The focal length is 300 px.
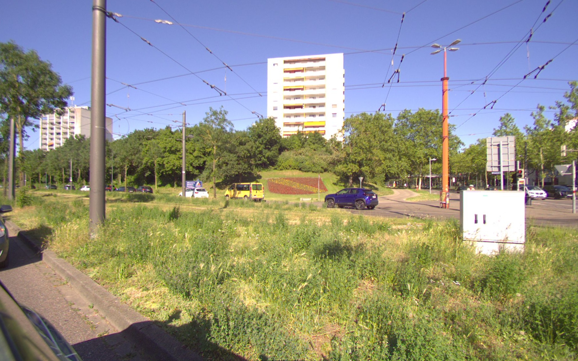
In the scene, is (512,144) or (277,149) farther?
(277,149)

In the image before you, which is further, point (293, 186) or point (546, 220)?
point (293, 186)

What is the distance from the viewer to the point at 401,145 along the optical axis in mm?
67733

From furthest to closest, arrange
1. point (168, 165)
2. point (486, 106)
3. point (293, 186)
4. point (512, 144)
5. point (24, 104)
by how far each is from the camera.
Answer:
point (168, 165) → point (293, 186) → point (512, 144) → point (24, 104) → point (486, 106)

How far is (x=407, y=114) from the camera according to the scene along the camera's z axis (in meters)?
73.7

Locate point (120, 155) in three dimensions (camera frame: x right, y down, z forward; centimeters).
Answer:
(-2073, -296, 3803)

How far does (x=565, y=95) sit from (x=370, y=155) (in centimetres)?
2383

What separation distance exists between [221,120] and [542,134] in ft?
129

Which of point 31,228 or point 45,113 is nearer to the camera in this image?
point 31,228

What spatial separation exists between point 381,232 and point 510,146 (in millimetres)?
27649

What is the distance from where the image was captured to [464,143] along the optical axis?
69.9 meters

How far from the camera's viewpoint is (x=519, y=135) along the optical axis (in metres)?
52.1

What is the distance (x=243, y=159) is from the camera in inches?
1830

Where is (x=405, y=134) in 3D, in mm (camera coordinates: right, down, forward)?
(28585, -10234, 70909)

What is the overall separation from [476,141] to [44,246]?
78.6 meters

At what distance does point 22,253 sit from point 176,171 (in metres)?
51.2

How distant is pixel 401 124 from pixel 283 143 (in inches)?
1403

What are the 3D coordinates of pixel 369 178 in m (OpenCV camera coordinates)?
(14.15, -0.21, 49.84)

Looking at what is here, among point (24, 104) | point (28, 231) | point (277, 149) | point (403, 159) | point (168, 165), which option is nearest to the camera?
point (28, 231)

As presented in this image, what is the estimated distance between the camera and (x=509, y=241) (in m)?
6.34

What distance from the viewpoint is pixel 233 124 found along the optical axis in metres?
25.2

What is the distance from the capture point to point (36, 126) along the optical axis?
82.5 ft

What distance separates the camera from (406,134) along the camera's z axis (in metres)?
71.3
